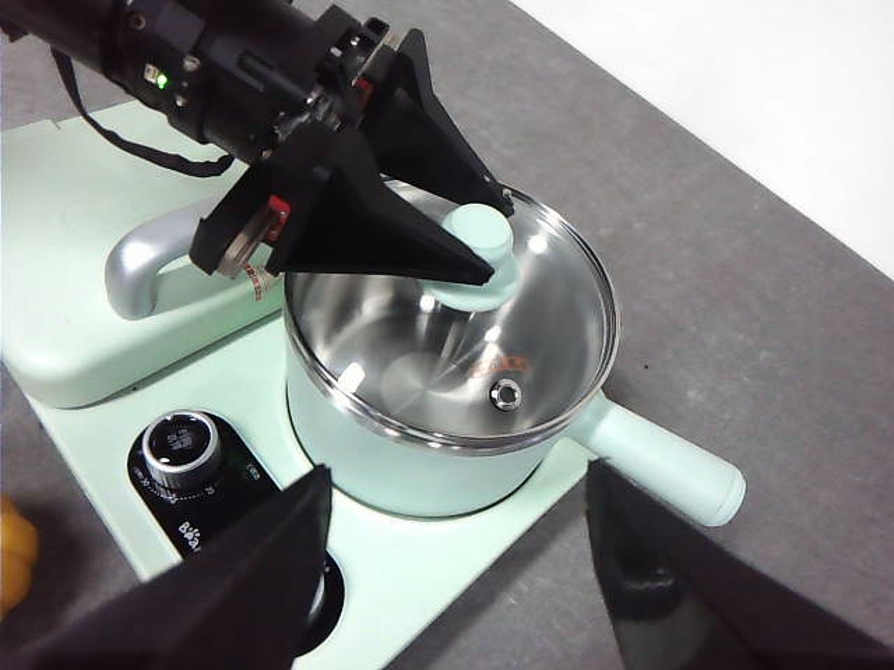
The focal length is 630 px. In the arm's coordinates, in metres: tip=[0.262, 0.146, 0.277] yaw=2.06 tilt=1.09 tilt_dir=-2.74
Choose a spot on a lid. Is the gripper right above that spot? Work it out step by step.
Lid: at (461, 327)
Spot straight below the gripper: below the image
Error right in the image ≈ 0.023 m
Error up in the image ≈ 0.150 m
Image right, in the arm's axes = (cos(yaw), sin(yaw)) = (cos(2.06), sin(2.06)) = (-0.470, 0.883)
Image up, in the arm's axes = (-sin(yaw), cos(yaw)) = (-0.883, -0.470)
Move = error right × image right + error up × image up = 0.023 × (-0.470, 0.883) + 0.150 × (-0.883, -0.470) = (-0.143, -0.050) m
New position = tip + move = (0.262, 0.146) + (-0.143, -0.050) = (0.119, 0.096) m
Distance to move = √((-0.143)² + (-0.050)²) = 0.151 m
Lined up (within 0.02 m)? 0.151 ≥ 0.02, so no
